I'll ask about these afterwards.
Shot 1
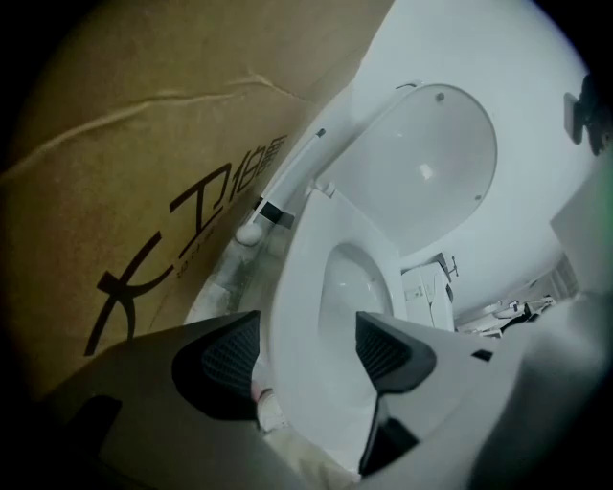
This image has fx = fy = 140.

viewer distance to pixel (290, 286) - 162 mm
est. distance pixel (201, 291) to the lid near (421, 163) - 675 mm
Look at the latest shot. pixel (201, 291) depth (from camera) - 393 mm
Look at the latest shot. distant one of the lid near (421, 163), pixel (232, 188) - the lid near (421, 163)
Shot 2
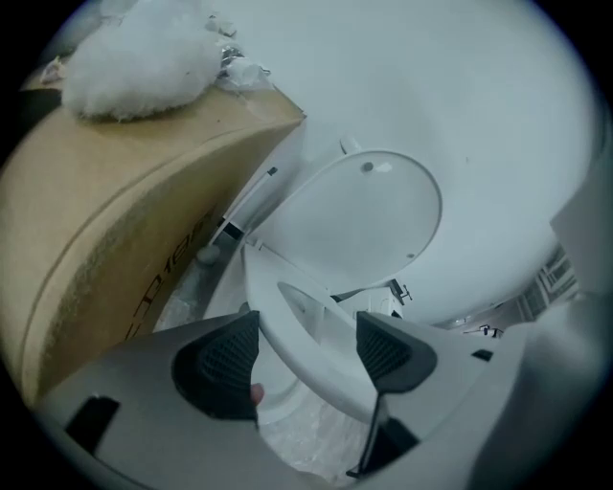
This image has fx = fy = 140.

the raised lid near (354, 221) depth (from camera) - 283 mm
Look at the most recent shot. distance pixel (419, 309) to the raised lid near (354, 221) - 1622 mm
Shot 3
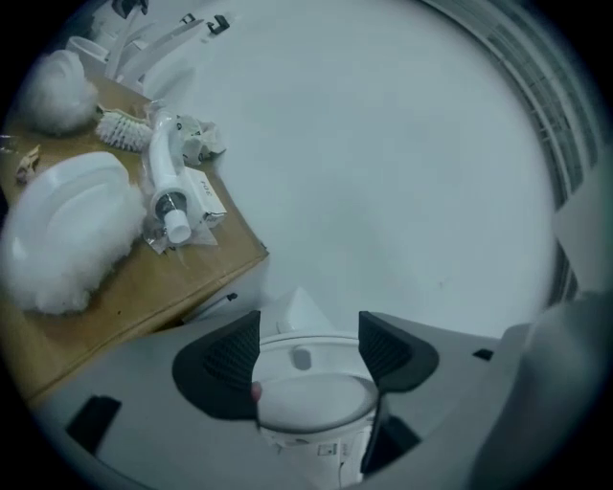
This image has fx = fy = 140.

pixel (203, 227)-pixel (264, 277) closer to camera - pixel (203, 227)
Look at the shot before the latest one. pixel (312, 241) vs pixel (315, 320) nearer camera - pixel (312, 241)
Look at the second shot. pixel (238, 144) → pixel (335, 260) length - 325 mm
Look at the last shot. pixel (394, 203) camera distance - 331 mm
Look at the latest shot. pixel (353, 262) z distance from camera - 366 mm
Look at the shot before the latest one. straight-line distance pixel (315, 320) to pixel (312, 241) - 281 mm
